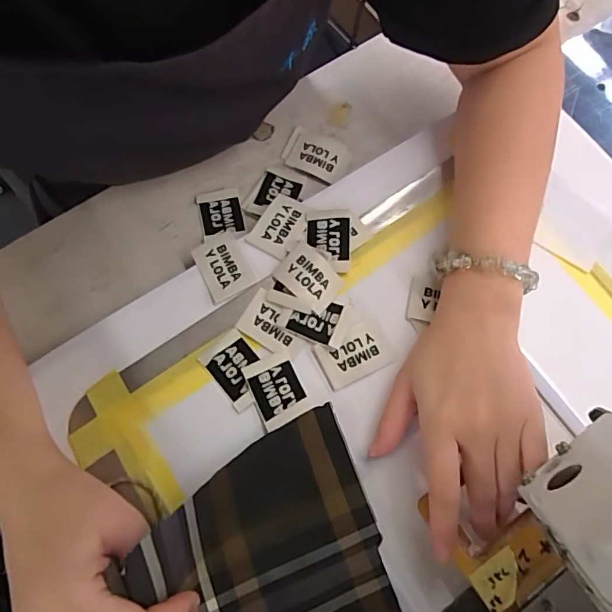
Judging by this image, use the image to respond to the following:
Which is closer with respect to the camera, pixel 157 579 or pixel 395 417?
pixel 157 579

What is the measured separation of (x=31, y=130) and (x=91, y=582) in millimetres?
239

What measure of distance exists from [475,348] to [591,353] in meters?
0.124

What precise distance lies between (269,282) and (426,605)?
229 millimetres

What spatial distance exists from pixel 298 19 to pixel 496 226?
0.583 ft

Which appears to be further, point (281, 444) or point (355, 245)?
point (355, 245)

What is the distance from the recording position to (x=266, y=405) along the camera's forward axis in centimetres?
32.1

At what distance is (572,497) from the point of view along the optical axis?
19.5 centimetres

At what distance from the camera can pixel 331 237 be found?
1.135ft

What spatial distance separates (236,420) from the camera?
32.2 cm

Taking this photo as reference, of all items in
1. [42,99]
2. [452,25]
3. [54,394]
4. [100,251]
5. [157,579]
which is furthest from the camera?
[100,251]

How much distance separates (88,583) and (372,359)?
0.203 meters

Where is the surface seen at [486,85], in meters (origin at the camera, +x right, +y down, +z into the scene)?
(0.132, -0.162, 0.329)

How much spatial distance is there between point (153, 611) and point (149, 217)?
10.48 inches

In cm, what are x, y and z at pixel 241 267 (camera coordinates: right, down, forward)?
(-4.8, -2.9, 34.6)

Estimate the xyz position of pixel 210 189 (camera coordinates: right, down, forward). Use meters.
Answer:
(-0.079, -0.097, 0.383)

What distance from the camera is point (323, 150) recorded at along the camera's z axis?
0.387m

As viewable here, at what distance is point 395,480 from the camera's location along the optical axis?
313mm

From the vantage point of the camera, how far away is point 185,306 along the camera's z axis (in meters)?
0.342

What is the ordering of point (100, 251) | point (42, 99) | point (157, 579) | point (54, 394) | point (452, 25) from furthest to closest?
point (100, 251)
point (54, 394)
point (452, 25)
point (157, 579)
point (42, 99)

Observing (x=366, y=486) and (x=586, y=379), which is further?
(x=586, y=379)

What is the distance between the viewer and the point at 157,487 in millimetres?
307

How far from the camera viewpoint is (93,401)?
323mm
